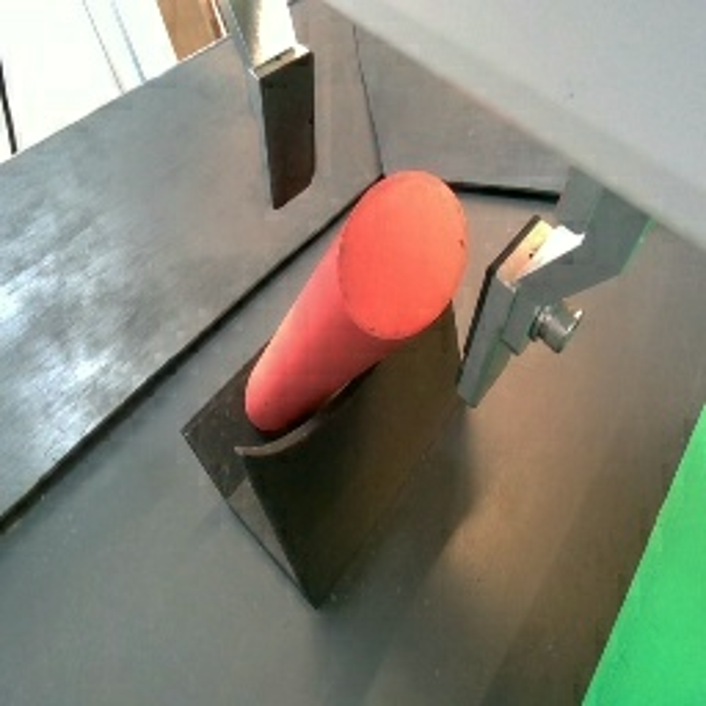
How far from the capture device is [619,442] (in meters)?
0.194

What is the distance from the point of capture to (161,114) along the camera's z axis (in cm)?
42.3

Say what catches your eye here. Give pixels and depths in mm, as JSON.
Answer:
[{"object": "black fixture", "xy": [337, 511], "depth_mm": 187}]

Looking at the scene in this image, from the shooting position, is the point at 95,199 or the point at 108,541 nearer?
the point at 108,541

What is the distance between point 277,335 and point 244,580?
0.094m

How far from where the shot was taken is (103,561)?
25.2 centimetres

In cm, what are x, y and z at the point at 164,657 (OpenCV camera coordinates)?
(-8.4, 10.6, 20.0)

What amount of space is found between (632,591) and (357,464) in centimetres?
10.6

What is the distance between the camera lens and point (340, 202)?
1.491 feet

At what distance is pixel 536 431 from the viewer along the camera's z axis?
8.37 inches

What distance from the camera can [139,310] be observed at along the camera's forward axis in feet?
1.186

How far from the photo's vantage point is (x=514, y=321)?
0.361 ft

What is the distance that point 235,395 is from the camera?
25.5 cm

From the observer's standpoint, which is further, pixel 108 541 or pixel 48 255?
pixel 48 255

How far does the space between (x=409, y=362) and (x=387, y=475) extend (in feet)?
0.139

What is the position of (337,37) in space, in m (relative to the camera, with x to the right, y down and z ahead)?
(-0.009, -0.291, 0.522)

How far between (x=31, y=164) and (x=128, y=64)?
16.3 cm

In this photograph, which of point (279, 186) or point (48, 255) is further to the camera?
point (48, 255)
